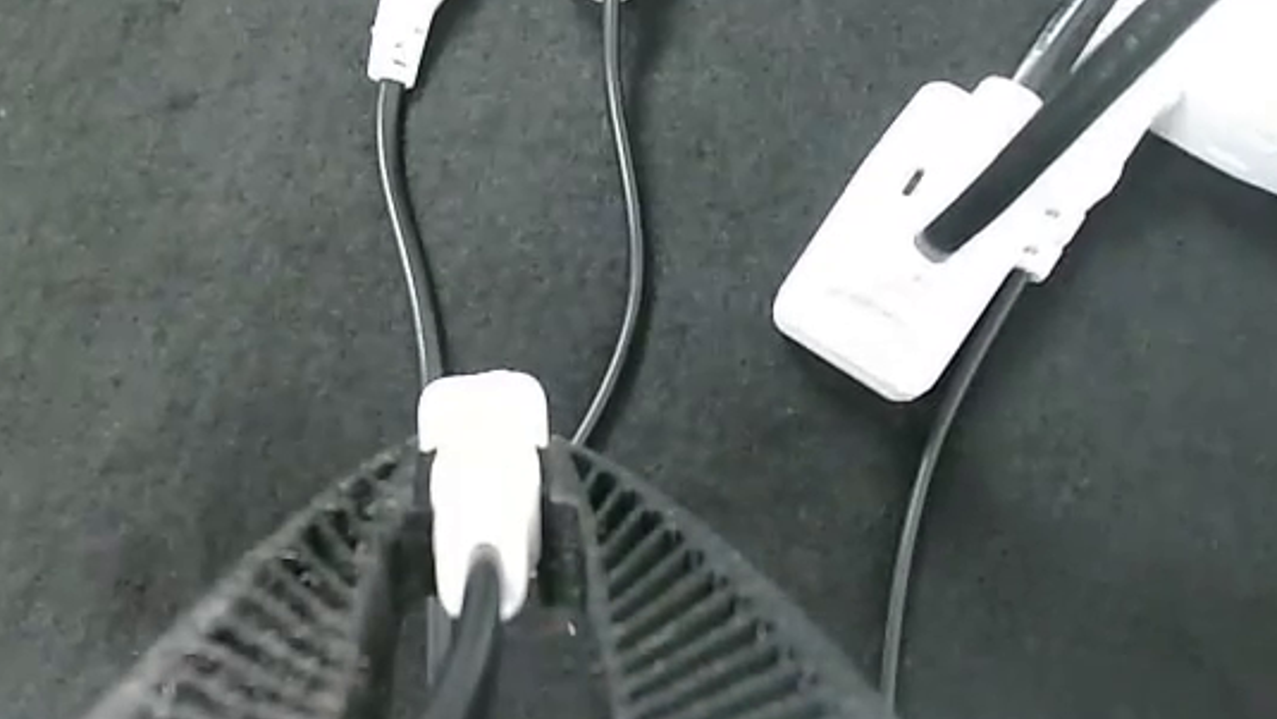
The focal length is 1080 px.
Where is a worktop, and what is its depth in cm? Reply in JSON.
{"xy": [56, 254], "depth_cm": 21.5}
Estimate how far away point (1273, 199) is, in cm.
19.6
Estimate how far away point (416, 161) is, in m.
0.214
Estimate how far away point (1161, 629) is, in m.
0.179
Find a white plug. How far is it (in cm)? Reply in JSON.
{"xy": [485, 423], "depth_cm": 13.3}
